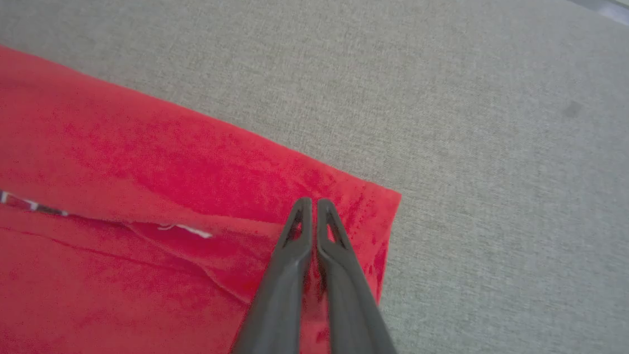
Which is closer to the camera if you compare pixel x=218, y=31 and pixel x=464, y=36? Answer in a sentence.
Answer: It looks like pixel x=218, y=31 is nearer.
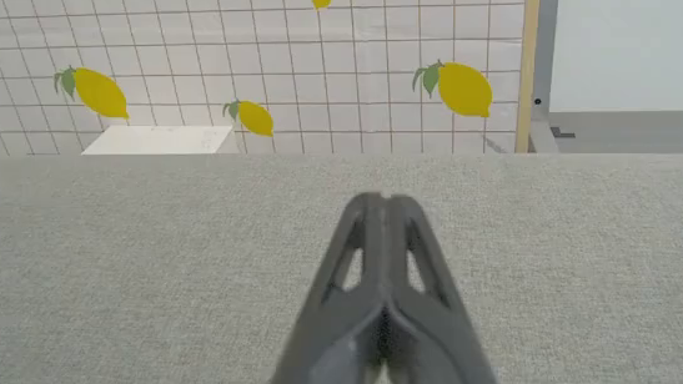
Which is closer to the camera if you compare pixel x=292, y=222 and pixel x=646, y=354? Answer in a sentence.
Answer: It looks like pixel x=646, y=354 is nearer.
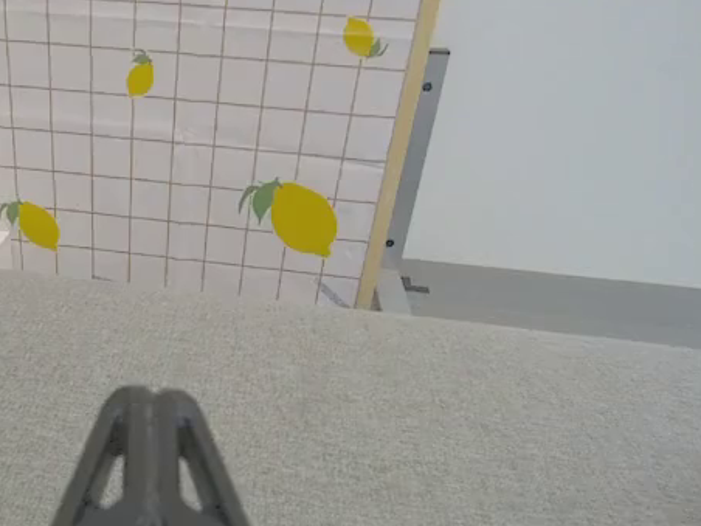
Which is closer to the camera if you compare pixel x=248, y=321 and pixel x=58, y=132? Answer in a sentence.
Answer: It looks like pixel x=248, y=321 is nearer.
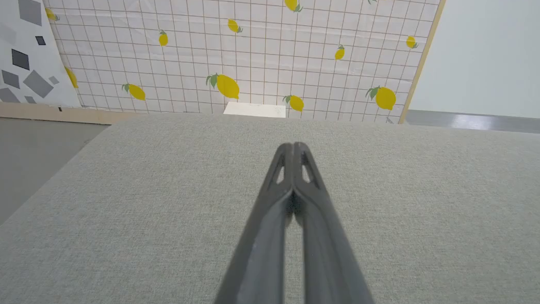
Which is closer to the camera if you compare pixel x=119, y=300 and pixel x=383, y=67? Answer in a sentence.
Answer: It looks like pixel x=119, y=300 is nearer.
